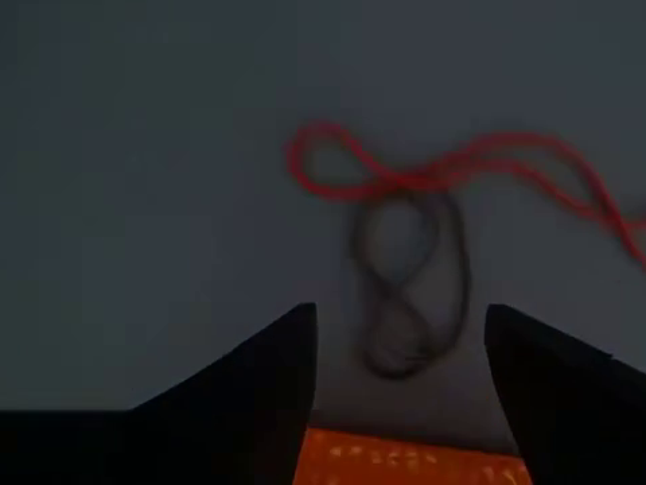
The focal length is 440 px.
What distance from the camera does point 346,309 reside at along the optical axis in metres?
0.163

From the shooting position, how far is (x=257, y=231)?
160 millimetres

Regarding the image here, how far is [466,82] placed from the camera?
138mm

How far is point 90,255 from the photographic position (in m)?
0.172

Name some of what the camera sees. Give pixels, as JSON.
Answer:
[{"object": "dark band", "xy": [405, 280]}, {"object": "red band", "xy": [509, 166]}]

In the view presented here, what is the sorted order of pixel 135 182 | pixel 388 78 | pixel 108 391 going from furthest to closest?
pixel 108 391 > pixel 135 182 > pixel 388 78

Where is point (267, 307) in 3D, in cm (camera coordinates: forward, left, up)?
(16.7, 2.1, -2.5)

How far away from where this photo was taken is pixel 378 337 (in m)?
0.164

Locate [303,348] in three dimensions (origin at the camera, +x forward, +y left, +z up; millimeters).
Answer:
(87, 4, -21)

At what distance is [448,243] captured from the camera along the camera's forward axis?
15.2cm

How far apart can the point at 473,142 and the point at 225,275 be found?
100 mm

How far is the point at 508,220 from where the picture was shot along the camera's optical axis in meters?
0.147

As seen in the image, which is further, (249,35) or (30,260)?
(30,260)

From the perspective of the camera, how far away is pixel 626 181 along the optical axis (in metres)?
0.138

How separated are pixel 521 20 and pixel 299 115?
0.252ft

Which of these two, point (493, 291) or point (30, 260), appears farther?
point (30, 260)

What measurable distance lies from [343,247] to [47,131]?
0.112m

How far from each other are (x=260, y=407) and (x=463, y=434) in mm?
134
